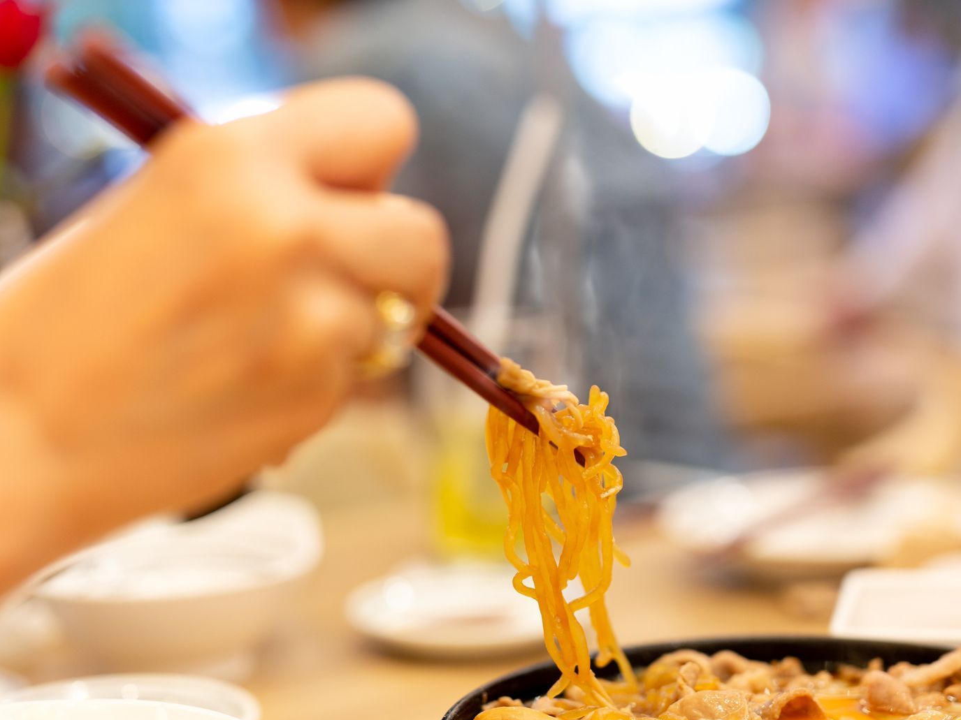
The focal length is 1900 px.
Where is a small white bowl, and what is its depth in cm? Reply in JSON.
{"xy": [187, 587], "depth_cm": 81.8}
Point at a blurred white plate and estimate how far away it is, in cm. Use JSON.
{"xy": [831, 523], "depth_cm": 97.8}
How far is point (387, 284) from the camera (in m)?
0.501
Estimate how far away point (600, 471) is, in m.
0.631
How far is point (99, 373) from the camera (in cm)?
47.8
